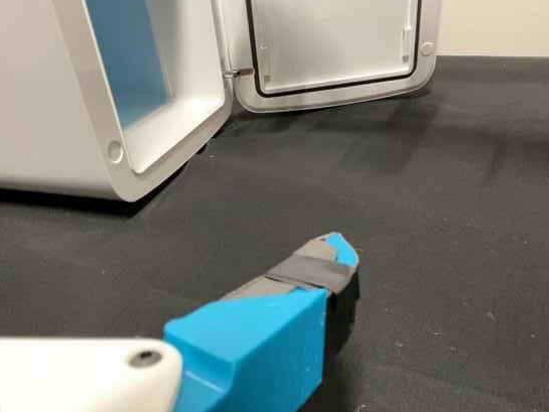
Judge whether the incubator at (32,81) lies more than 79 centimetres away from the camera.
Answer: no
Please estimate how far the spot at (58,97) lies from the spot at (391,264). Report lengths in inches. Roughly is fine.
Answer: 10 inches
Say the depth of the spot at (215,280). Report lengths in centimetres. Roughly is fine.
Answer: 30 centimetres
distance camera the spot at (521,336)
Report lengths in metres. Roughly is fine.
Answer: 0.24 metres
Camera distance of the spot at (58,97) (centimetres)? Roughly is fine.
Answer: 33 centimetres
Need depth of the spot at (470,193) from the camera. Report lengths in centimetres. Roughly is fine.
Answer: 37 centimetres
